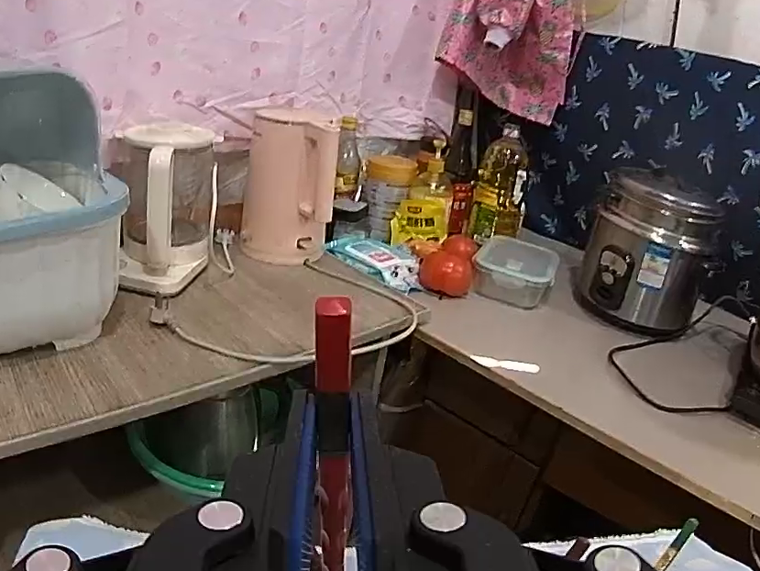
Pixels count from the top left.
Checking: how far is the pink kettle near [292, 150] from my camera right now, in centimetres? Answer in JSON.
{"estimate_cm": 88.2}
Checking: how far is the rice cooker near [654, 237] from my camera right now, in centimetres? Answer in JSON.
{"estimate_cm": 84.2}
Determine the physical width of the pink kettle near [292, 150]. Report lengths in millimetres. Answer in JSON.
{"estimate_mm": 145}
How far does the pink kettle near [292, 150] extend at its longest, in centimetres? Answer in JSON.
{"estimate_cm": 26.0}
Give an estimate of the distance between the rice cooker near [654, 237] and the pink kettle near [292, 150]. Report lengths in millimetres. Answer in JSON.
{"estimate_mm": 621}
